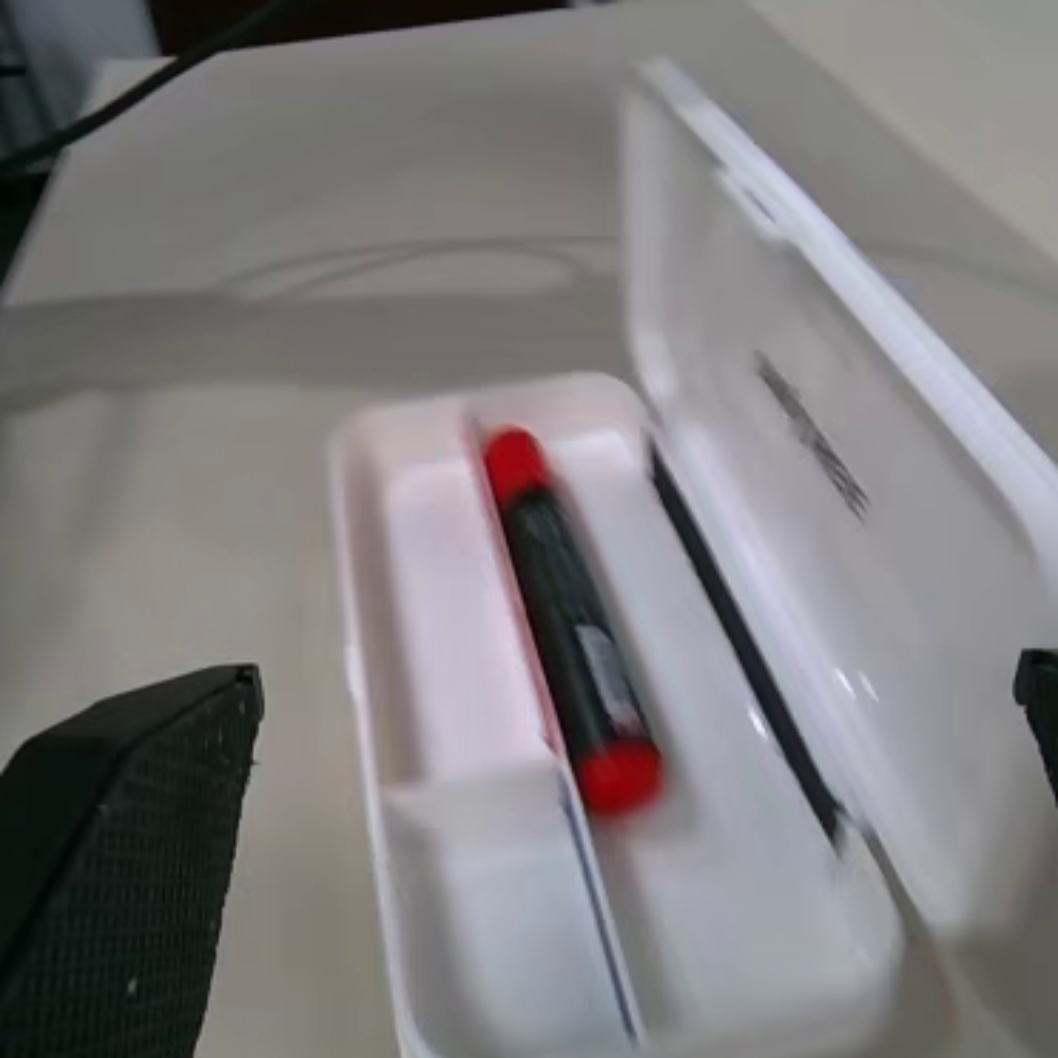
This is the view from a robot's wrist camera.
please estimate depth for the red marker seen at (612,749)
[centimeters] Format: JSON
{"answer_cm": 21.1}
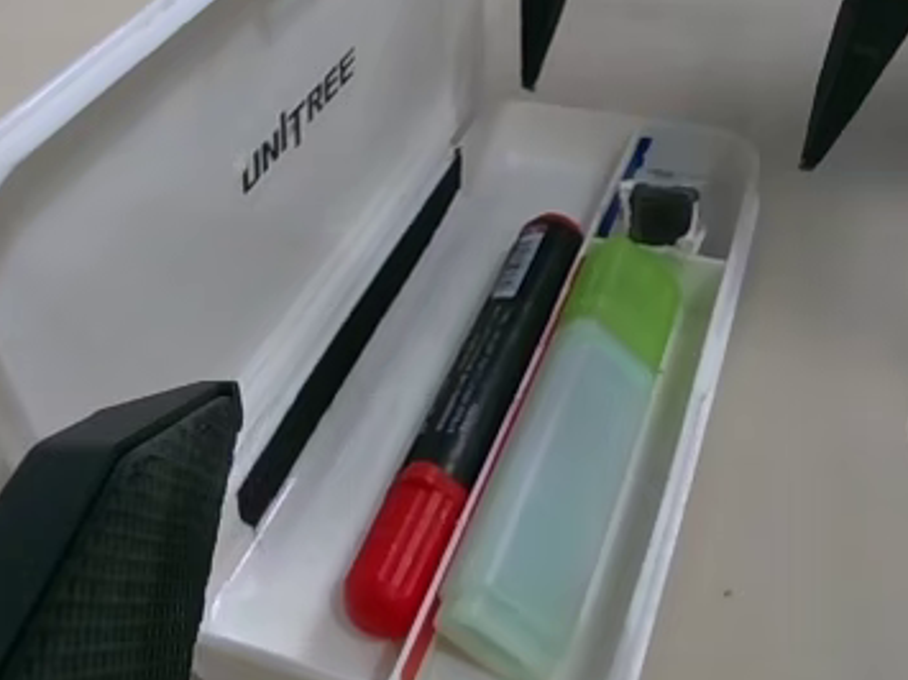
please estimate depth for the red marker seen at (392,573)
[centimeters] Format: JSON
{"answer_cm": 18.9}
